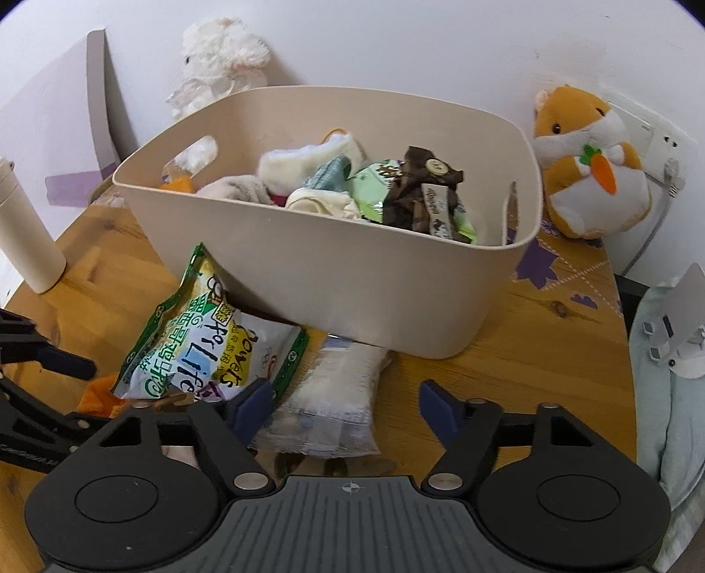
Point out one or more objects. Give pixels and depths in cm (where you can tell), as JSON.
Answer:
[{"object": "clear white packet", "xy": [334, 396]}, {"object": "white plush", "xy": [220, 57], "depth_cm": 26.8}]

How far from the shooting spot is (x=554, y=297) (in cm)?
26.1

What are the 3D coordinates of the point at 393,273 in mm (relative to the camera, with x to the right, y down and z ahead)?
(20, -18, 153)

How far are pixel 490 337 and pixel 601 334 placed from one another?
4.69 inches

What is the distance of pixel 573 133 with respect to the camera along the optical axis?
0.758 feet

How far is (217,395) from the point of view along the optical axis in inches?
6.52

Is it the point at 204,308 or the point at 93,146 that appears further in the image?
the point at 93,146

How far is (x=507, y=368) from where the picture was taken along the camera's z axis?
0.730 feet

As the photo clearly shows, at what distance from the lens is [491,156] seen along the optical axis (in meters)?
0.247

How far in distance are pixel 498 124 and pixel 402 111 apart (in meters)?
0.089

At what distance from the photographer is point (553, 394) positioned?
0.679 ft

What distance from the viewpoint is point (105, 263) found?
0.302 m

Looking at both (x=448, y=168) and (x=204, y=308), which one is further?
(x=448, y=168)

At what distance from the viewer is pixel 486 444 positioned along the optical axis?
0.230ft

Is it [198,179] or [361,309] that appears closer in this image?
[361,309]

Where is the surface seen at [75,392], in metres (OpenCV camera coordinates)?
(-0.241, 0.071, 0.209)

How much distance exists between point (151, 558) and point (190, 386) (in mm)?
133

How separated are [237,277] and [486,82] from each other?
346mm
